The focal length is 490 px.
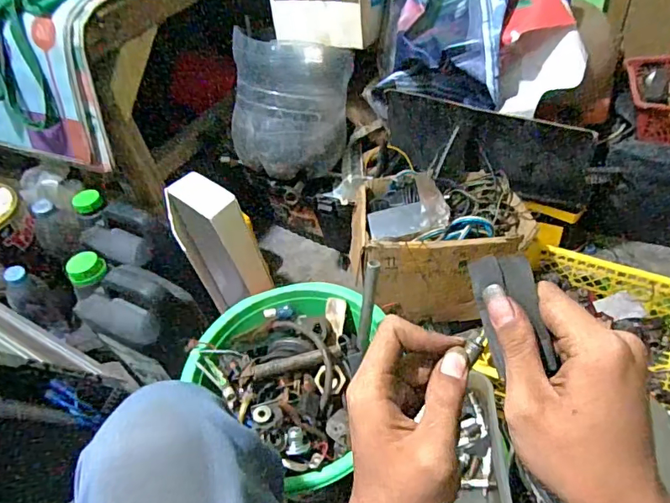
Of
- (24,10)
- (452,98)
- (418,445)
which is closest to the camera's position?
(418,445)

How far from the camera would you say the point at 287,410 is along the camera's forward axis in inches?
22.38

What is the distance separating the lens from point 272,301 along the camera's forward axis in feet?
2.303

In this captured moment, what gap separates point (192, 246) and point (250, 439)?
615 mm

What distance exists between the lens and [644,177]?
937mm

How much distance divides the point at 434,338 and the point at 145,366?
0.683 meters

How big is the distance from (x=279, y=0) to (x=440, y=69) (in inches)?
13.07

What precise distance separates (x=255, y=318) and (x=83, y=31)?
487 millimetres

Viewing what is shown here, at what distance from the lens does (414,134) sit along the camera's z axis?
3.263 ft

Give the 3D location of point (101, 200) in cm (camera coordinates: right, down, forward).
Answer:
(-40.3, -8.8, 89.6)

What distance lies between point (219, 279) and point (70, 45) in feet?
1.503

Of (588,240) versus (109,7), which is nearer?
(109,7)

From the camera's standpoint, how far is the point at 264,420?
56.3 centimetres

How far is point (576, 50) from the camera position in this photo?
813 millimetres

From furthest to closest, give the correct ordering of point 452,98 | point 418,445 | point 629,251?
point 629,251 > point 452,98 > point 418,445

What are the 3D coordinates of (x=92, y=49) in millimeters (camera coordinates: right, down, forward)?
(-359, -302, 772)

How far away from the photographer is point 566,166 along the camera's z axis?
883mm

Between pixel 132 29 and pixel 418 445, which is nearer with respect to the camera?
pixel 418 445

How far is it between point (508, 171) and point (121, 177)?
708mm

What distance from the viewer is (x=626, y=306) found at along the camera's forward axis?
0.875 metres

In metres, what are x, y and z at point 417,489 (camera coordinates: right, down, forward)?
(0.044, 0.125, 0.252)

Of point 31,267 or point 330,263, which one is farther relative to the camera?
point 330,263

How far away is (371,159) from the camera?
106.9 cm
